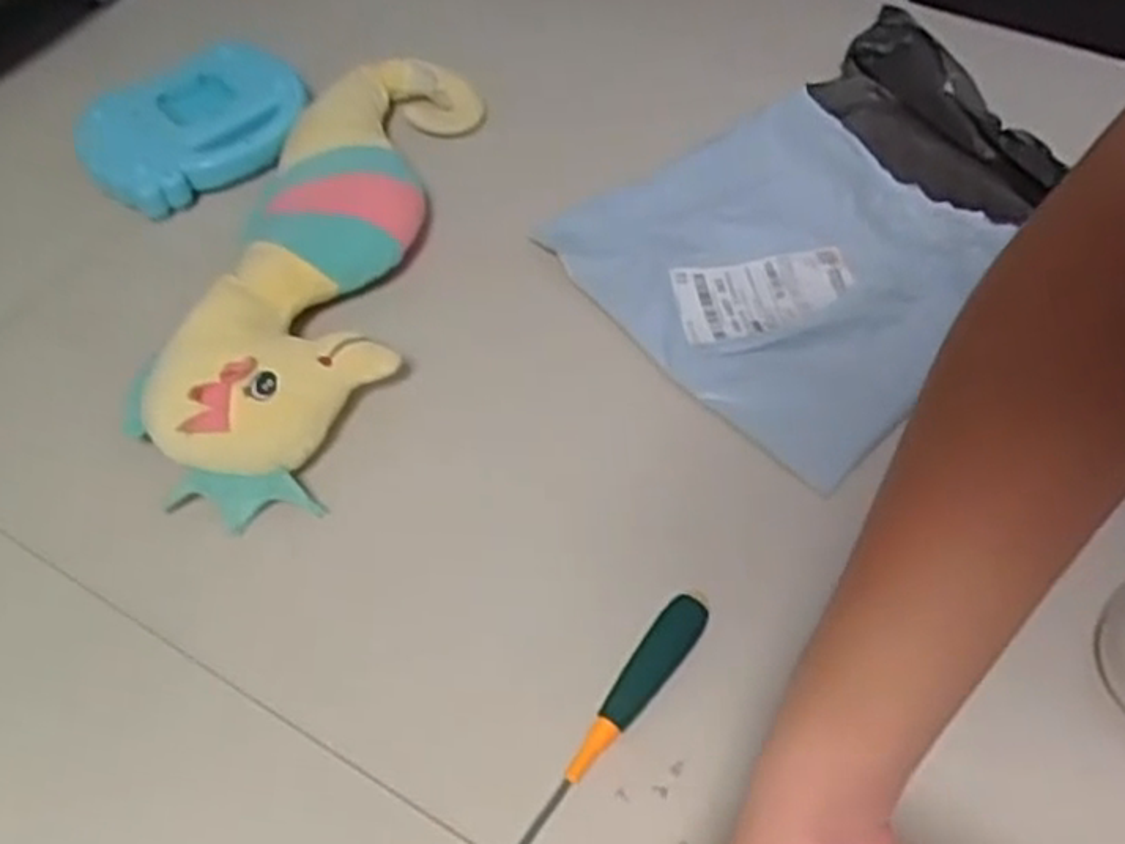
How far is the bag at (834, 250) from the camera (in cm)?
75.6
